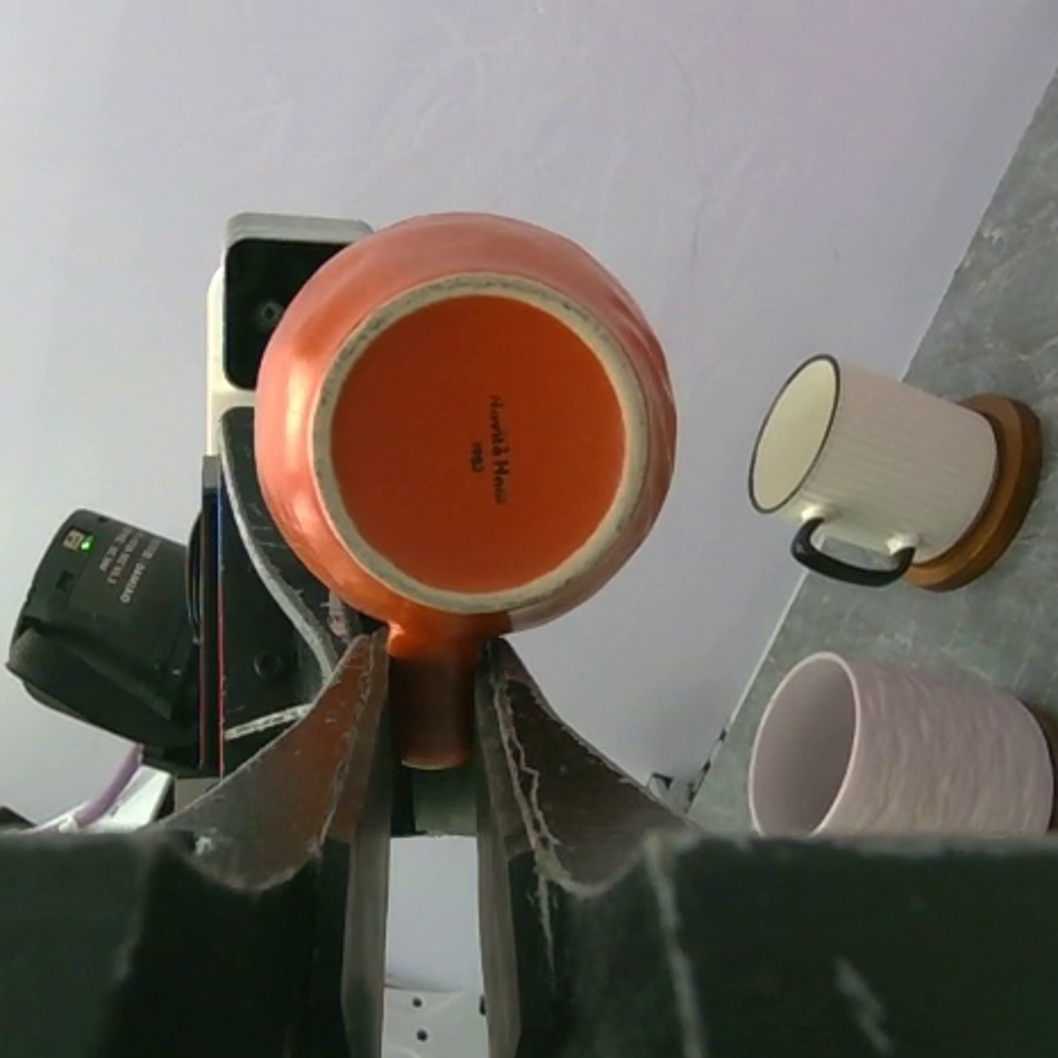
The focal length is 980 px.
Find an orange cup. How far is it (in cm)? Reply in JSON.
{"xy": [466, 409], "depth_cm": 10.9}
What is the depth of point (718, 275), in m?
0.69
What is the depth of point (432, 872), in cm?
86.4
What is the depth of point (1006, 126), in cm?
65.1
